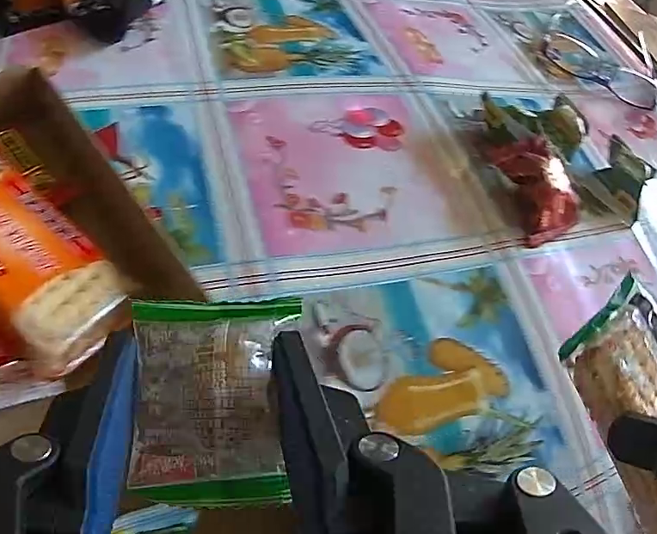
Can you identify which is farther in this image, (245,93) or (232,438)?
(245,93)

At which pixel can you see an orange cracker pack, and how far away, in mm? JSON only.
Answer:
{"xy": [27, 256], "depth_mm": 184}

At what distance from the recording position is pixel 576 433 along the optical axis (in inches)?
9.83

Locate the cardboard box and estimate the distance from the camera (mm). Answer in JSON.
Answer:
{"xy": [113, 180], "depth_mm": 220}

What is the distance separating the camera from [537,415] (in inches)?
9.86

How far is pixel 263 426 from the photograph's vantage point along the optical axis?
0.116m

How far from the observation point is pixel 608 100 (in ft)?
1.472

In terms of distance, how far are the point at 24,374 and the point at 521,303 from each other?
0.251 meters

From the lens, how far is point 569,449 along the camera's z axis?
0.244 metres

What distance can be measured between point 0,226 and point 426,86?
311 millimetres

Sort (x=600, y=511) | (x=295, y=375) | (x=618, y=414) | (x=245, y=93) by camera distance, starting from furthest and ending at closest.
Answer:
(x=245, y=93), (x=600, y=511), (x=618, y=414), (x=295, y=375)

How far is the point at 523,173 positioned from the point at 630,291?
0.476ft

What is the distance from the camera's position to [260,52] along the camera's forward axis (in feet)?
1.190

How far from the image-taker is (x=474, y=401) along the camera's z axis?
0.813 ft

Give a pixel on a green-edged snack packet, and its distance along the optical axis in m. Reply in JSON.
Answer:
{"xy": [207, 403], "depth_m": 0.117}

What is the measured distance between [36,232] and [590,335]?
8.64 inches

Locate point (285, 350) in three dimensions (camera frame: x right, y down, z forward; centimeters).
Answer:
(-0.9, 1.8, 11.3)

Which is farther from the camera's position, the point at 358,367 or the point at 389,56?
the point at 389,56

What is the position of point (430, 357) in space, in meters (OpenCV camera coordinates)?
(0.051, 0.044, 0.256)

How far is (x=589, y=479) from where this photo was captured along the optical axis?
0.237m
